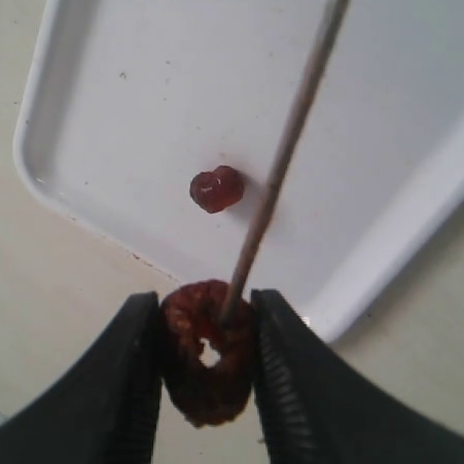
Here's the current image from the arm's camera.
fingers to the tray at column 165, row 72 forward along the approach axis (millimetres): 133
